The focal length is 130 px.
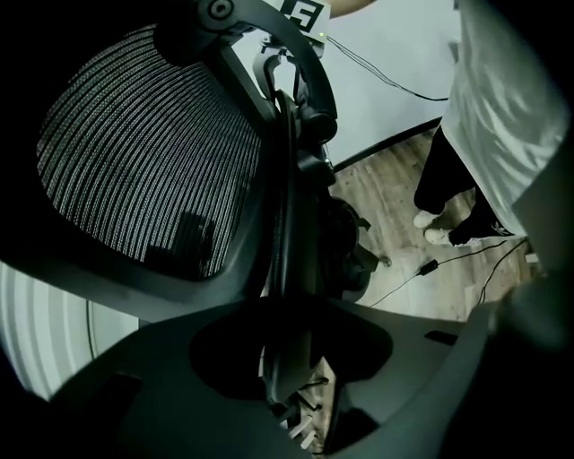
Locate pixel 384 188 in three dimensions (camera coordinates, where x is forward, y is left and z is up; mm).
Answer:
(865, -722, 302)

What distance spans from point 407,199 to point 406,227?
0.20 meters

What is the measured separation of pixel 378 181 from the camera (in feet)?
2.98

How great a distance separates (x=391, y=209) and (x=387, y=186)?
18.4cm

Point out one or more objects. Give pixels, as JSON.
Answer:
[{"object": "mesh", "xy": [134, 160]}]

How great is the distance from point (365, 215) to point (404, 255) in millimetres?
389

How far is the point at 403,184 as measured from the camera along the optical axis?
2.540 ft

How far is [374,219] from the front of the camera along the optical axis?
87.6cm

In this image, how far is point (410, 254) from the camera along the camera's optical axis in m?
0.67

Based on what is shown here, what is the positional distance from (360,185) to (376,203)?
0.22 meters

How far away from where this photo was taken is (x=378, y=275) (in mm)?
771

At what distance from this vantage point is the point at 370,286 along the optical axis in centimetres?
78.1

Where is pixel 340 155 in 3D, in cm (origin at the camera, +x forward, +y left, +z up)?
(105.2, -45.9, 64.2)

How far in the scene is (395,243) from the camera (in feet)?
2.46

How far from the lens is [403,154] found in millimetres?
793
